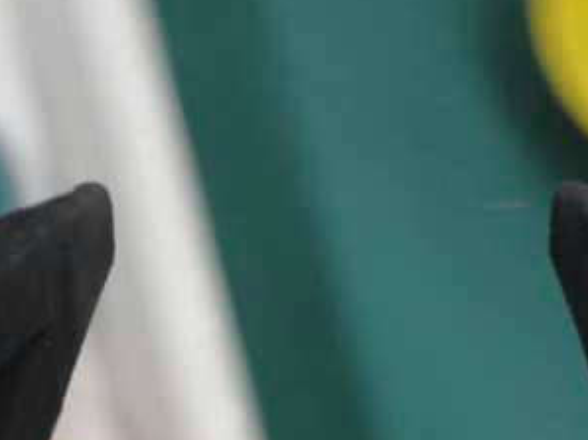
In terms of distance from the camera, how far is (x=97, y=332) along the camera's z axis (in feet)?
0.828

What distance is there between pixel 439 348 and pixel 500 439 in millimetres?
20

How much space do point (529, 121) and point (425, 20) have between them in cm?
2.8

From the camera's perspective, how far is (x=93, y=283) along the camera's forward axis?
16.4cm

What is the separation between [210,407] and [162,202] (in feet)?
0.133

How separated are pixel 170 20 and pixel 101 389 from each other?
2.96 inches

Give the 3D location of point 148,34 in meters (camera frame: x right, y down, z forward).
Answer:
(-0.029, -0.038, 0.254)

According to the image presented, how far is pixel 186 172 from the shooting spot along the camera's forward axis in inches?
9.83

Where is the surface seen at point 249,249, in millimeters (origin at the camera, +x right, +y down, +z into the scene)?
(-9, 6, 245)

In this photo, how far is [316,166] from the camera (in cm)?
24.3

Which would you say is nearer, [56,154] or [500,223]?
[500,223]

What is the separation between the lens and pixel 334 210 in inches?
9.50

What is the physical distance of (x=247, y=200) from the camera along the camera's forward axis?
246 millimetres

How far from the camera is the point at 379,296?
0.780 feet

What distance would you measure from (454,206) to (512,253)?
0.54 inches

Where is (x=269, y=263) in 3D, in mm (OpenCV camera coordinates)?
(-5, 8, 244)

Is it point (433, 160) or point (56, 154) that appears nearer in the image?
point (433, 160)

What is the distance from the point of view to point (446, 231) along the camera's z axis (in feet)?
0.772

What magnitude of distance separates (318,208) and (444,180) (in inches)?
0.98

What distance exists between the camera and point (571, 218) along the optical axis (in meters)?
0.153
